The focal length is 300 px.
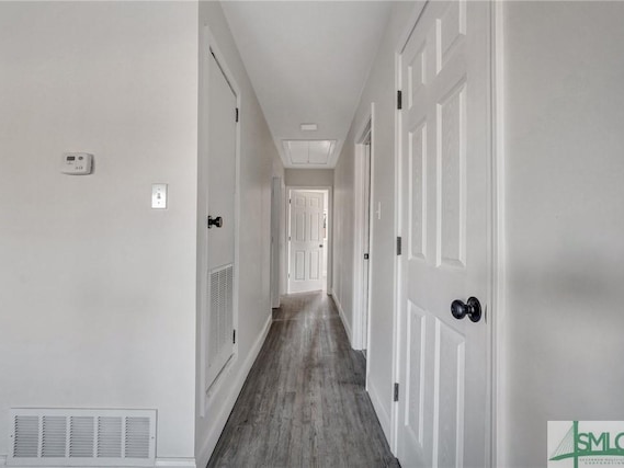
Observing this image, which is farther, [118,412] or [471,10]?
[118,412]

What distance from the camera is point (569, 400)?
573 mm

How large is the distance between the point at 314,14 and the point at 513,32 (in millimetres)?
1428

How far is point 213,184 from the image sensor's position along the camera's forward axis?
1.60 metres

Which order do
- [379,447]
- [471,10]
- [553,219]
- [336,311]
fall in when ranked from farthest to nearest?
[336,311], [379,447], [471,10], [553,219]

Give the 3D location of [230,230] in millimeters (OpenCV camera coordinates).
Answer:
(-538, -23, 1954)

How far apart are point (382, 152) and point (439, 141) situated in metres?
0.83

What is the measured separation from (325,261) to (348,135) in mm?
3333

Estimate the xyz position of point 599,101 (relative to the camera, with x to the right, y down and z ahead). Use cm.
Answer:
(50, -23, 52)

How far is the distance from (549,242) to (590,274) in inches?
3.9

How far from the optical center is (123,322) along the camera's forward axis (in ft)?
4.50

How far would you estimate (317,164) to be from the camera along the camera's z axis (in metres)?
5.29

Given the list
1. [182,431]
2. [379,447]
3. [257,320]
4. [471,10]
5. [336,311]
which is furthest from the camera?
[336,311]

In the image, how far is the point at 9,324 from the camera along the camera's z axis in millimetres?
1380

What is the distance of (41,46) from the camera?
4.55ft

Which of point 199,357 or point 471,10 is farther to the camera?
point 199,357

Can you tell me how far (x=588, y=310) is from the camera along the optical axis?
21.2 inches

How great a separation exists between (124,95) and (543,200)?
1666mm

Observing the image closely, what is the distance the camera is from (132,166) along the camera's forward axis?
4.51 ft

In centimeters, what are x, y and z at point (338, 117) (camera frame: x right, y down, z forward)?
(29, -129, 329)

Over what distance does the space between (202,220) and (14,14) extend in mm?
1309

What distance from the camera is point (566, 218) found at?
580 millimetres
